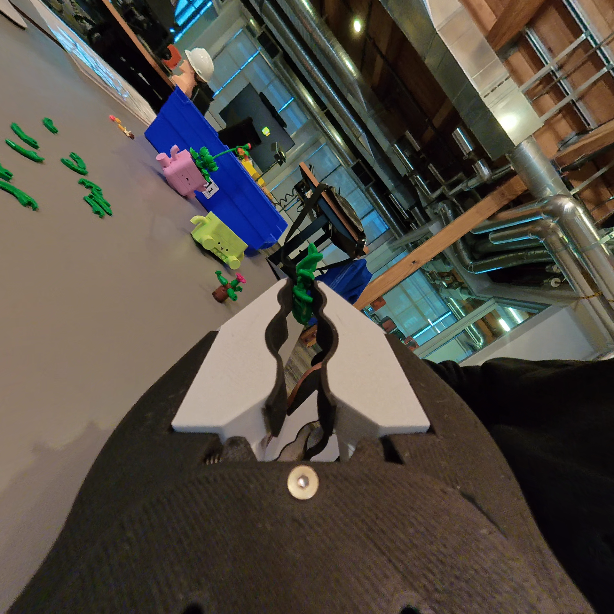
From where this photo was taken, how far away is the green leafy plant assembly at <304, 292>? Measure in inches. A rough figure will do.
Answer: 5 in
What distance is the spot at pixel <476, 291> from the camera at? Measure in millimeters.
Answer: 4130 mm
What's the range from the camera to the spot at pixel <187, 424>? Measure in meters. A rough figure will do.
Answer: 0.06 m
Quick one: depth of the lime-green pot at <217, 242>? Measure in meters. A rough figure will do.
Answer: 0.35 m
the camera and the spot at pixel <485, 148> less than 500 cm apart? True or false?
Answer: true
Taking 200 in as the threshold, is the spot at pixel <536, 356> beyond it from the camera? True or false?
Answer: false
